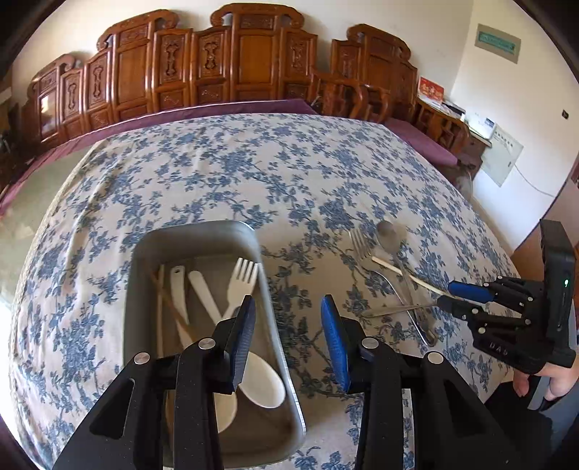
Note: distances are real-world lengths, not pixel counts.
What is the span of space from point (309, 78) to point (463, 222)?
1.159m

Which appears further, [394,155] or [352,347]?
[394,155]

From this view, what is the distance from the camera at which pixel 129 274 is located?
15.5 centimetres

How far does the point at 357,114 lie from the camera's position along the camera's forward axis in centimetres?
72.8

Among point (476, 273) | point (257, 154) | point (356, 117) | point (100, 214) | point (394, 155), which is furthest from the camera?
point (356, 117)

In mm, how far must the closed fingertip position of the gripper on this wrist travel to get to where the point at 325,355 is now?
99

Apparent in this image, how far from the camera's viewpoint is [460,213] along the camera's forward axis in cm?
39.1

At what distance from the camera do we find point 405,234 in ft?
1.030

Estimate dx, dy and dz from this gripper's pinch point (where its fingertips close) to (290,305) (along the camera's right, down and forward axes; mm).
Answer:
(1, 26, 91)

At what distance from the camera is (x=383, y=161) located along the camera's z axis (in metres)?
0.469

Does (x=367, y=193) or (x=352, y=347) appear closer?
(x=352, y=347)

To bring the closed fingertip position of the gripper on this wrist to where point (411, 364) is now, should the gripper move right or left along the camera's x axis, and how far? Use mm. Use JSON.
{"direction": "right", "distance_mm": 44}

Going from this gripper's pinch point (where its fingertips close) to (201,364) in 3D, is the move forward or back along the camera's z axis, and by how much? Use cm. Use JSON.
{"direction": "back", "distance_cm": 6.2}

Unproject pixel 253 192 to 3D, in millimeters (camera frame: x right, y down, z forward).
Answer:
(-54, -82, 328)

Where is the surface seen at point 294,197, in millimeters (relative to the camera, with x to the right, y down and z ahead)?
(7, -73, 331)

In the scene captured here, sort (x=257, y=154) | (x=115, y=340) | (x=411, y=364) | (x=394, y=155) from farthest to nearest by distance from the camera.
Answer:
1. (x=394, y=155)
2. (x=257, y=154)
3. (x=115, y=340)
4. (x=411, y=364)

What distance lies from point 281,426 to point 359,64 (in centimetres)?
162.3

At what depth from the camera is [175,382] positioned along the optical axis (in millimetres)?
62

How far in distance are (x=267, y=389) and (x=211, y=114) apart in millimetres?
1066

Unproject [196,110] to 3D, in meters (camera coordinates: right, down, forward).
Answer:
(-0.462, -0.677, 0.891)

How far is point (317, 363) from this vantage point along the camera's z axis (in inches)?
7.32

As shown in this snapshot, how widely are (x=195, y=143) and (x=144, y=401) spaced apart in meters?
0.488

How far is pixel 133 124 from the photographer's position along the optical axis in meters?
0.795

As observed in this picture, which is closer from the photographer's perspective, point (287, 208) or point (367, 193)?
point (287, 208)

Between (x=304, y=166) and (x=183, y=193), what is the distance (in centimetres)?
22.0

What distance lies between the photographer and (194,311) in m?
0.199

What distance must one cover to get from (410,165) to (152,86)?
1.283 meters
